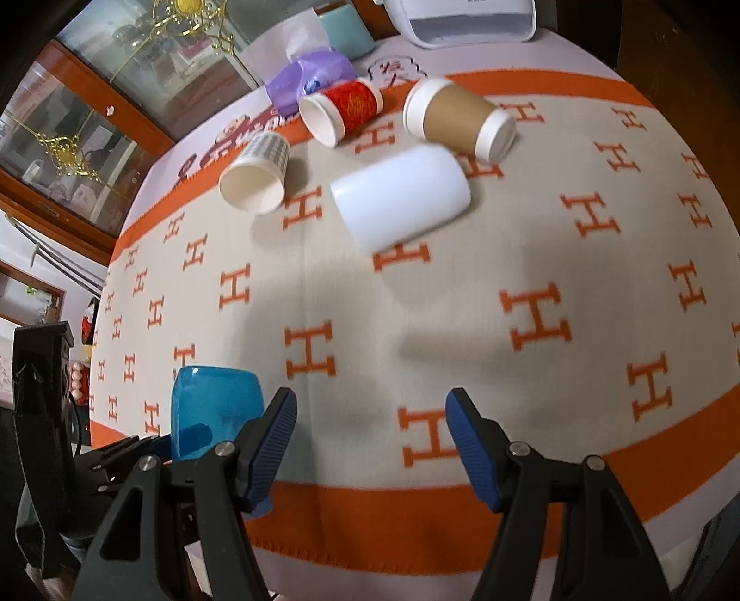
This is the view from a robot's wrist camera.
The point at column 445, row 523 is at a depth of 15.3 centimetres.
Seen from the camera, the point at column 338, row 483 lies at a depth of 18.5 centimetres.
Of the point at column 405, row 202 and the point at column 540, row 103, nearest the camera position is the point at column 405, row 202.
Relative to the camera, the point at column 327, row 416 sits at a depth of 20.3 centimetres.
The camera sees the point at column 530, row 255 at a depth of 18.6 centimetres.
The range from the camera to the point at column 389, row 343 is 20.3 centimetres.
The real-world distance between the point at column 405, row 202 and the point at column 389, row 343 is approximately 10.0 centimetres.
